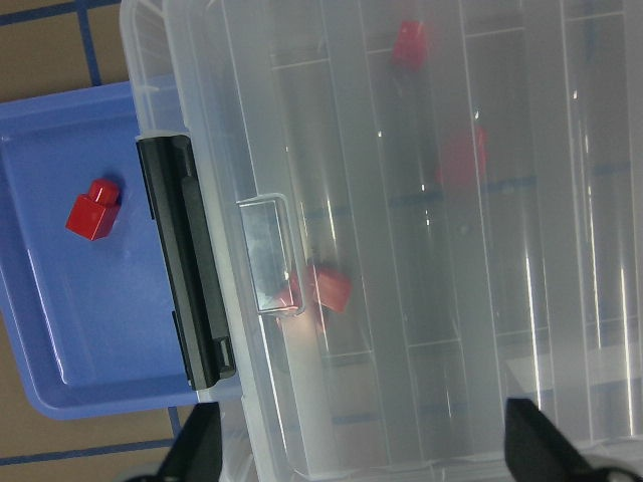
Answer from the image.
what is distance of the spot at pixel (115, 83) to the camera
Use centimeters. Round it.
44 cm.
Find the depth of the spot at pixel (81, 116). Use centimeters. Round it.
45 cm.
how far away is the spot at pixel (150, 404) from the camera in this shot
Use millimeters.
495 mm.
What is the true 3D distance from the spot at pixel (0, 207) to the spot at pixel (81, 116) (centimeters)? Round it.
13 cm.
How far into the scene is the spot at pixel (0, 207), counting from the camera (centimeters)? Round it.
47 cm.
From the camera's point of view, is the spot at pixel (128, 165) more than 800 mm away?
No.
